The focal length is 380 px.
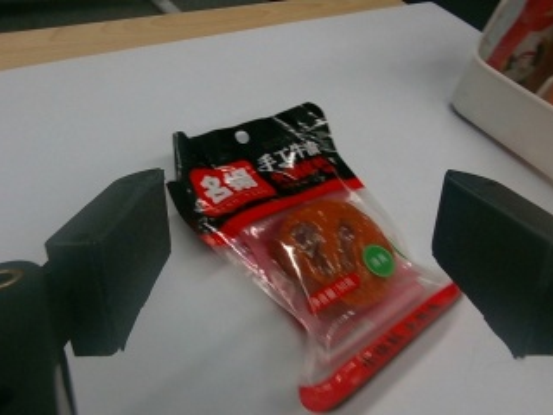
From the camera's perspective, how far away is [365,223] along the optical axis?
198 mm

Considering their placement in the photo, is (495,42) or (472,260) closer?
(472,260)

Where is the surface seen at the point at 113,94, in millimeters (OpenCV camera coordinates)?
(-106, -74, 244)

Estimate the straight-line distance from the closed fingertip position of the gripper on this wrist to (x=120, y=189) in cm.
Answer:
4.7

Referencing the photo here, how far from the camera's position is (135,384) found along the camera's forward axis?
14.4 centimetres

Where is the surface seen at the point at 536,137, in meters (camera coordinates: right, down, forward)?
(0.202, -0.054, 0.287)

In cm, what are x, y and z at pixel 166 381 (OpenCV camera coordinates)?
(-4.3, 6.8, 14.7)

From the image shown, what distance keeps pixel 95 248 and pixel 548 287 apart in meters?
0.086

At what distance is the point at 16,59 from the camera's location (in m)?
0.256

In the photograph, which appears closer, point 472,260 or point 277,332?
point 472,260

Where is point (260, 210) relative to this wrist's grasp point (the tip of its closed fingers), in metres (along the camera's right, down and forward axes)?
(-0.014, 0.006, 0.085)

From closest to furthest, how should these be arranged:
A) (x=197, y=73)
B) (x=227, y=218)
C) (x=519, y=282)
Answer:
(x=519, y=282) → (x=227, y=218) → (x=197, y=73)

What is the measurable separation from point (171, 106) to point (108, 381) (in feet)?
0.564

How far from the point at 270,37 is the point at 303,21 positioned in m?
0.063

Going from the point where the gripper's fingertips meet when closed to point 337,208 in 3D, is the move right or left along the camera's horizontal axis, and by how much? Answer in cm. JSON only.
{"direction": "right", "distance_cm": 2.7}

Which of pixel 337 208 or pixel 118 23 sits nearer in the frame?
pixel 337 208

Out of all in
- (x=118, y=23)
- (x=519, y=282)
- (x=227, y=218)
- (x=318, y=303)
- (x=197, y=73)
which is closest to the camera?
(x=519, y=282)

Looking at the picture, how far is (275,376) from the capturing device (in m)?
0.158

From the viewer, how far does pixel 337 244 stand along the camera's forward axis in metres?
0.183

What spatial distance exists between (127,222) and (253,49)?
0.279 metres

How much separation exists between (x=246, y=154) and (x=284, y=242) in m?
0.067

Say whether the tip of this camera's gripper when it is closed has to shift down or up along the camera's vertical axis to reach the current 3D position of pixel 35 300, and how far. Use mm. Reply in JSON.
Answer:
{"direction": "down", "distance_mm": 20}

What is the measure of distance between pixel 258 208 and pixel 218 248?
0.029m

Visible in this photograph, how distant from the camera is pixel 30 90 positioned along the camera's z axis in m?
0.228

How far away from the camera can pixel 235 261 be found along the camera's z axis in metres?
0.188

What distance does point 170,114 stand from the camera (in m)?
0.245

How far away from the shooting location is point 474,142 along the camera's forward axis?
0.312 m
